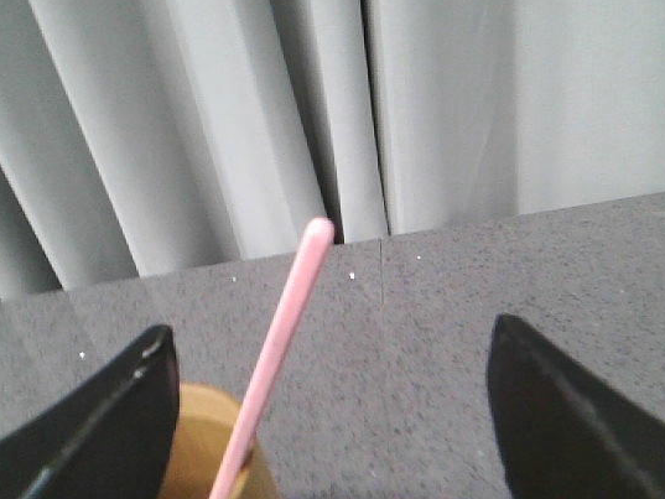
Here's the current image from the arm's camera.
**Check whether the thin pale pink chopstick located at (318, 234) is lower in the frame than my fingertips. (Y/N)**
N

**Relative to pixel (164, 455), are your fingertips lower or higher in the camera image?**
higher

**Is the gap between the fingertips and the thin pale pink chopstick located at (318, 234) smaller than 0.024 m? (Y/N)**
N

